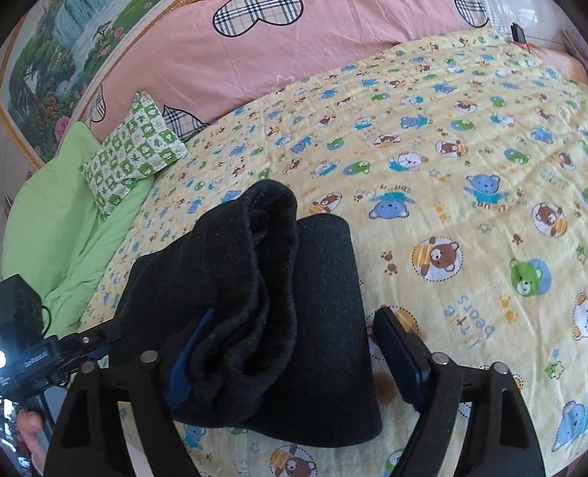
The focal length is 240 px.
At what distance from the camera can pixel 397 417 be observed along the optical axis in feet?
0.273

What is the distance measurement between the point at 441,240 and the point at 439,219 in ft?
0.060

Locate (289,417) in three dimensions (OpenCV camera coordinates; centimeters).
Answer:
(-0.2, 8.0, 8.4)

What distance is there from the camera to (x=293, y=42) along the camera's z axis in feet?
1.281

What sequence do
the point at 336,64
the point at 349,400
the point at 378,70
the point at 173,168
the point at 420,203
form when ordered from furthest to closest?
the point at 173,168 → the point at 336,64 → the point at 378,70 → the point at 420,203 → the point at 349,400

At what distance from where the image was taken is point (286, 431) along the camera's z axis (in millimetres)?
83

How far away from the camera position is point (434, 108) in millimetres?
219

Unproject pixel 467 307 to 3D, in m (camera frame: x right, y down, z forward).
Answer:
(0.091, 0.035, 0.096)

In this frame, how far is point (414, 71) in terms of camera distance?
0.950ft

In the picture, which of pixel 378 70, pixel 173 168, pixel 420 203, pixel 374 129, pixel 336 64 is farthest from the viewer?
pixel 173 168

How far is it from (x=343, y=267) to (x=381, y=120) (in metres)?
0.221

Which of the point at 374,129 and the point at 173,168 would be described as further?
the point at 173,168

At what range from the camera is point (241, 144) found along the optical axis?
0.422m

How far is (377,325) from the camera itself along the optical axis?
0.341 ft

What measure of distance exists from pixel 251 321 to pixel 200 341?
24 mm

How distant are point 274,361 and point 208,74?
23.34 inches

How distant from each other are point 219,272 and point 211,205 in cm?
27.1

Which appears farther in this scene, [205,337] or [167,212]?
[167,212]

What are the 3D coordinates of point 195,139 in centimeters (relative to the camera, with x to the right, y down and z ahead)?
(-26.6, -27.2, 56.6)

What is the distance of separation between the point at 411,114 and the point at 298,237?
22.9cm

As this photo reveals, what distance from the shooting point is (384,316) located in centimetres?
9.8

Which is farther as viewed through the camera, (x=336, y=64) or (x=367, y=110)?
(x=336, y=64)

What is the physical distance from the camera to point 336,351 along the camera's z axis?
0.309 ft
